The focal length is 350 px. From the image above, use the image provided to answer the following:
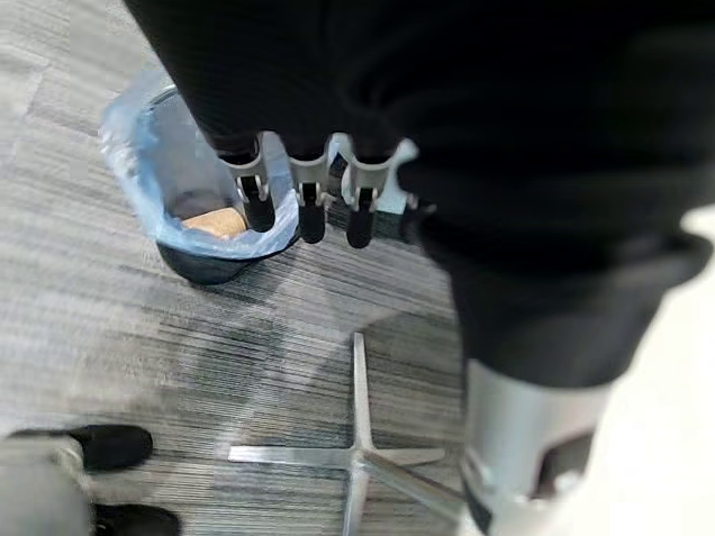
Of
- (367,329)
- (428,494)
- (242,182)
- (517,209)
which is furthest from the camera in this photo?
(367,329)

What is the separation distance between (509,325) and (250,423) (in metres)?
0.63

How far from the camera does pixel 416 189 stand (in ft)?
0.23

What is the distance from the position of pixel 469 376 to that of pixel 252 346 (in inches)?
23.27

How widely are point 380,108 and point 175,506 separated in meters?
0.67

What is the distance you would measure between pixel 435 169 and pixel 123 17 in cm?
81.7

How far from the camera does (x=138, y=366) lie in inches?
21.33

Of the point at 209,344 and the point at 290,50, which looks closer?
the point at 290,50

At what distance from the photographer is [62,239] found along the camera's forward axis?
53.3 cm

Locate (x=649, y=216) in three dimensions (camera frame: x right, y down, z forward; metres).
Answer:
(0.044, -0.008, 0.052)

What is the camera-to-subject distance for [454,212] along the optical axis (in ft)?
0.21

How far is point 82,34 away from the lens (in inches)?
23.72

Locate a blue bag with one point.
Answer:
(138, 167)

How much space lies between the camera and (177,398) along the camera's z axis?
0.56 metres

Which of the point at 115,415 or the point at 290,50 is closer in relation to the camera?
the point at 290,50

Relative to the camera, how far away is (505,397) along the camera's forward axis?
7.0cm

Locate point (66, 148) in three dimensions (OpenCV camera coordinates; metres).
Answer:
(-0.442, -0.181, 0.559)

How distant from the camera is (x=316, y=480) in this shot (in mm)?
624
